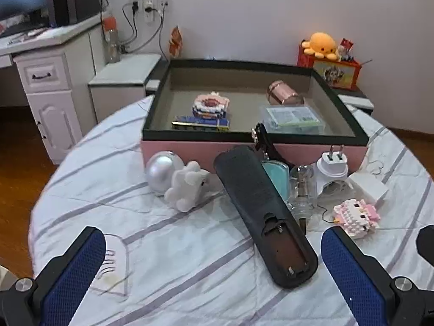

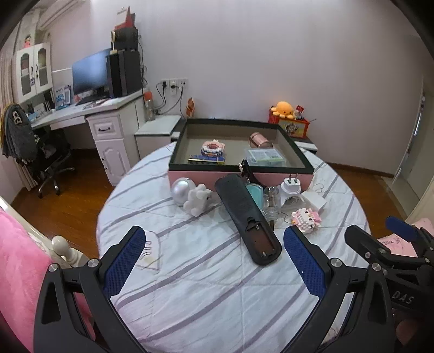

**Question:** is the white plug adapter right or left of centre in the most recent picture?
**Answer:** right

